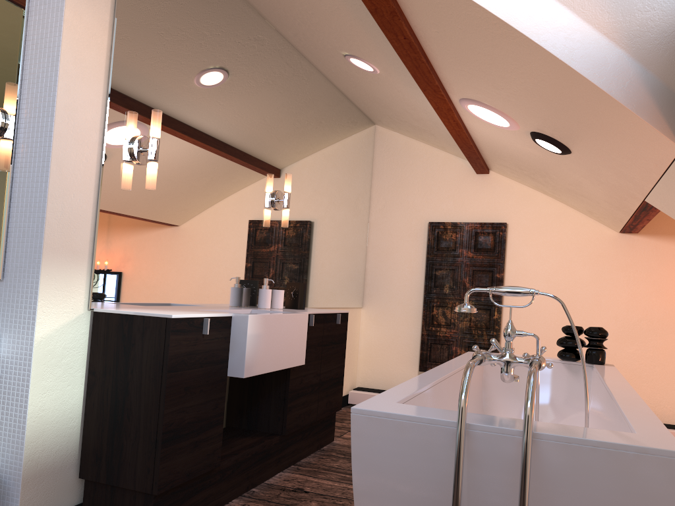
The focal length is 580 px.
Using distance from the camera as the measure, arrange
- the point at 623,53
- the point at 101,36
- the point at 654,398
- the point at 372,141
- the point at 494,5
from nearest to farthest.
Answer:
the point at 494,5 → the point at 623,53 → the point at 101,36 → the point at 654,398 → the point at 372,141

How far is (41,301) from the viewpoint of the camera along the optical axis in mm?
2027

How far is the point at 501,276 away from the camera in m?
4.75

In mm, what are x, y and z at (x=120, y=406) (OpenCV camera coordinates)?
(-805, 483, 2173)

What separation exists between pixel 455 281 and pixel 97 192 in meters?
3.28

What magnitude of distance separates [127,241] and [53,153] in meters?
0.47

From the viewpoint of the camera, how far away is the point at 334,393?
12.1 ft

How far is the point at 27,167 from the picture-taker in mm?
2073

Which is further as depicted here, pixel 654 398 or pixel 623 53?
pixel 654 398

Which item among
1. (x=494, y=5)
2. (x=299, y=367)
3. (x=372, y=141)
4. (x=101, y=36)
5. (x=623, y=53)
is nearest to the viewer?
(x=494, y=5)

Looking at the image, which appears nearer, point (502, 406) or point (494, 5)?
point (494, 5)

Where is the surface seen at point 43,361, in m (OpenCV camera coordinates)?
(-1.03, 0.30, 2.06)

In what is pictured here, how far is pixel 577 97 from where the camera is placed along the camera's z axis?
7.29 ft

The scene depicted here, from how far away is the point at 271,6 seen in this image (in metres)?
3.12

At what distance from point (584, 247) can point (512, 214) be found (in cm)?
61

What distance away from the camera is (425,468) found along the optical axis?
1552mm

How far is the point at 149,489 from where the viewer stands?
2.12m

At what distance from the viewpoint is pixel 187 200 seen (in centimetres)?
275

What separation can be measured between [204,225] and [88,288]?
79 cm

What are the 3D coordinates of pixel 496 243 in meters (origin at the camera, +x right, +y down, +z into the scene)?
(1.30, -0.27, 4.78)

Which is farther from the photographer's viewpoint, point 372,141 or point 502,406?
point 372,141

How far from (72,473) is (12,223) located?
0.96 metres

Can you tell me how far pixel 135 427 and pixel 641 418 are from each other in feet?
5.54
